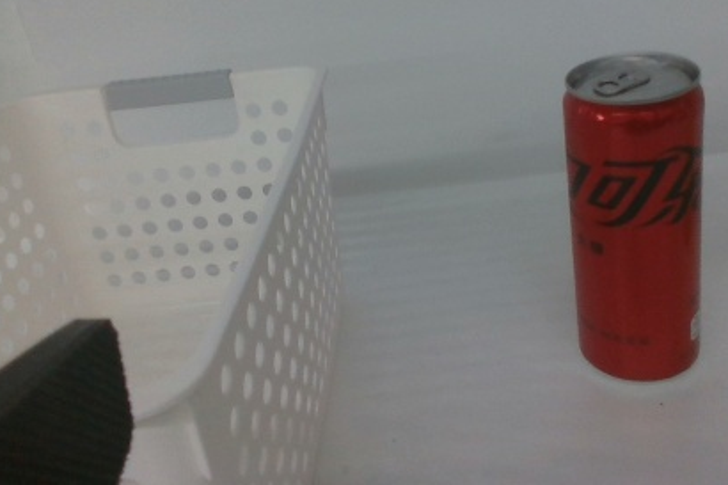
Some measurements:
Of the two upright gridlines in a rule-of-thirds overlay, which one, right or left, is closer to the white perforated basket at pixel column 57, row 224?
Left
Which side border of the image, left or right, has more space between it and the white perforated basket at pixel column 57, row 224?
Right
